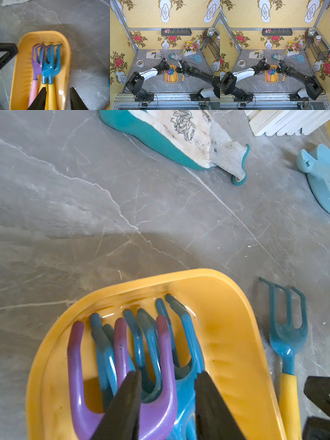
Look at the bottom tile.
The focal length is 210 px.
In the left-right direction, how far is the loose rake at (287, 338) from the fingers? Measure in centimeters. Right by 15.3 centimeters
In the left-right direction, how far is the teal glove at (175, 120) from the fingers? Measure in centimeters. Right by 1.3 centimeters
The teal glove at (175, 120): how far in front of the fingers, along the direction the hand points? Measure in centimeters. 23.9 centimeters
